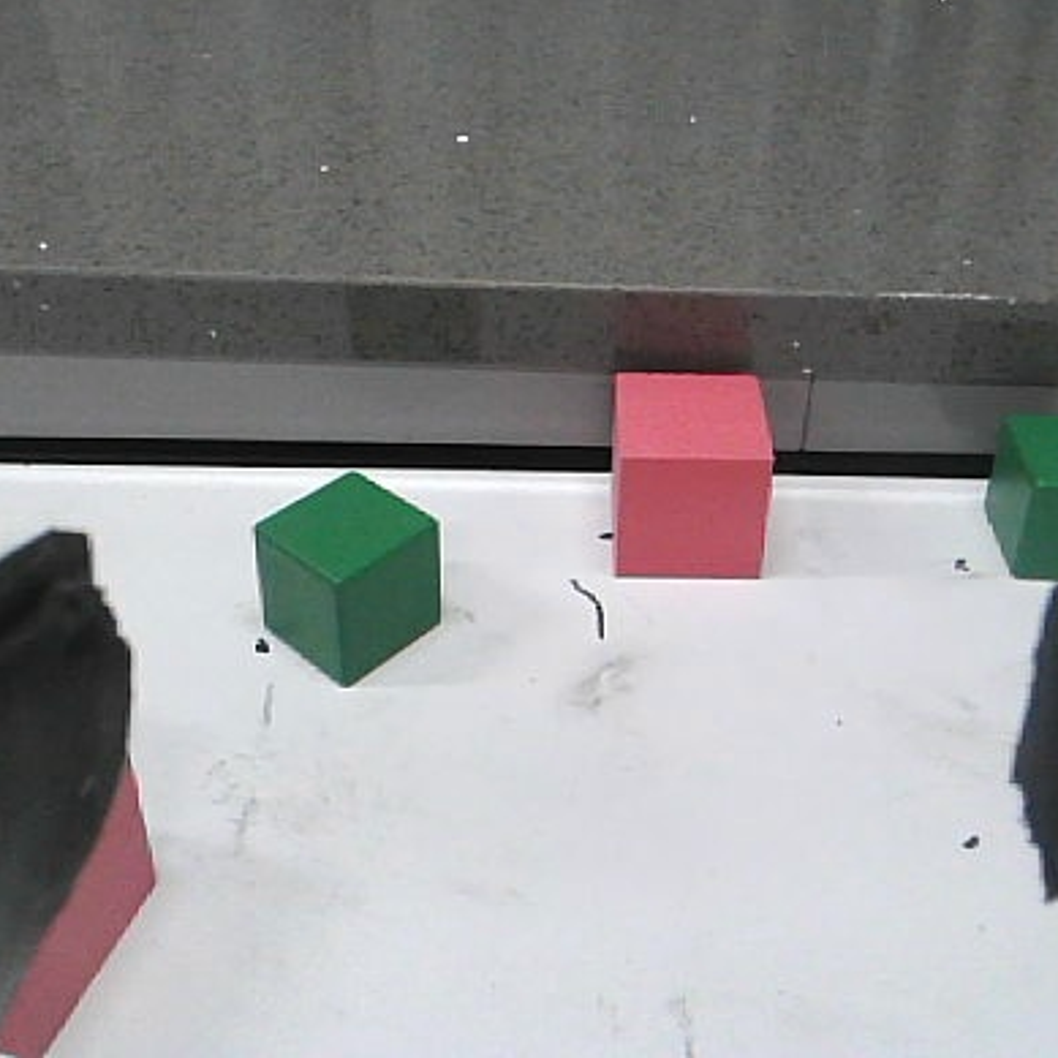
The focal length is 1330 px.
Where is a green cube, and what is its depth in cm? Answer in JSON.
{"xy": [352, 553], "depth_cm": 46.5}
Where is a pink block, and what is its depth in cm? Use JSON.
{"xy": [692, 431], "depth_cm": 51.7}
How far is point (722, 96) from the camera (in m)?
0.73
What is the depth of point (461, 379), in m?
0.57
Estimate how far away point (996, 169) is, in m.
0.66
